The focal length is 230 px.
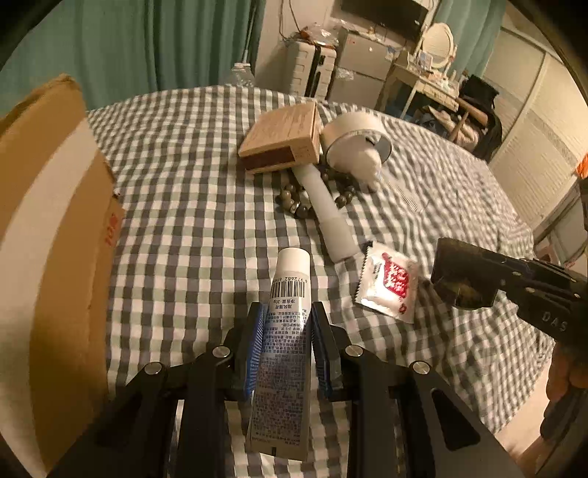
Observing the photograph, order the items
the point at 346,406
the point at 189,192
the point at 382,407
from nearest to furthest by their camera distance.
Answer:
the point at 382,407 < the point at 346,406 < the point at 189,192

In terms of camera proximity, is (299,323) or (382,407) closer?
(382,407)

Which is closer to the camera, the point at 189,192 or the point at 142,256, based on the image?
the point at 142,256

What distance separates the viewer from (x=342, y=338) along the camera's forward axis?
0.088 metres

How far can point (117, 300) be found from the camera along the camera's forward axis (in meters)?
0.142

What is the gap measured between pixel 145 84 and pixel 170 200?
6.217 ft

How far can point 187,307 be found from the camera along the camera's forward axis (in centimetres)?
15.3

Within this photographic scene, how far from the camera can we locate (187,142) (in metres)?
0.234

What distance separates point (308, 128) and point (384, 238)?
12.8cm

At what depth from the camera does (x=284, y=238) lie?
197 mm

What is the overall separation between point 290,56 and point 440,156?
1.428 meters

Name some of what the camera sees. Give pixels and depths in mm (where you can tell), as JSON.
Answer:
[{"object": "cardboard box", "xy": [55, 235]}, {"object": "wooden-looking box", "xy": [283, 142], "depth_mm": 186}, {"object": "white tube", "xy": [285, 331], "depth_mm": 100}, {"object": "beads", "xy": [294, 200], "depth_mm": 214}, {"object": "checked bedspread", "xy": [191, 191], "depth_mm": 205}, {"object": "white fan", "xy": [353, 147], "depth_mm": 214}]

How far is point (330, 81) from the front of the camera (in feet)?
3.973

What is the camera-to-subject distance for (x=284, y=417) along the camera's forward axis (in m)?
0.073

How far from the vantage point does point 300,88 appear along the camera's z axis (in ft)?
4.027

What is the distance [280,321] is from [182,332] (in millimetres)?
85

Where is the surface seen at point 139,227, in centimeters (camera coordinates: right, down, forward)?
(-13.5, -2.3, 17.8)

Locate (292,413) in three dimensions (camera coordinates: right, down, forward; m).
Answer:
(0.003, 0.065, 0.074)
